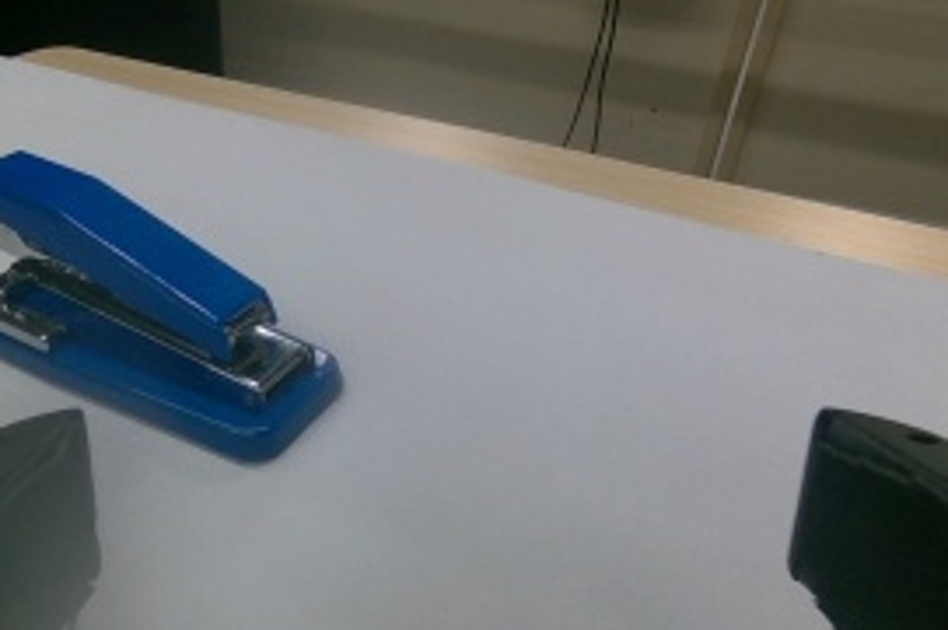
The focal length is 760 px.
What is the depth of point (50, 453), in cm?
8.1
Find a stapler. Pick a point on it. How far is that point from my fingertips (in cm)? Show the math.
Where the fingertips would meet: pixel (433, 431), depth ≈ 11.2 cm
Stapler: pixel (120, 309), depth ≈ 24.0 cm
Forward = object depth - fingertip depth = 24.0 - 11.2 = 12.8 cm
Right of the fingertips ≈ -8.9 cm
Down from the fingertips ≈ -3.1 cm
Distance = √(forward² + right² + down²) = √(12.8² + (-8.9)² + (-3.1)²) = 15.9 cm
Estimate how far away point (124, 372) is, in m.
0.238
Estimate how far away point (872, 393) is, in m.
0.244
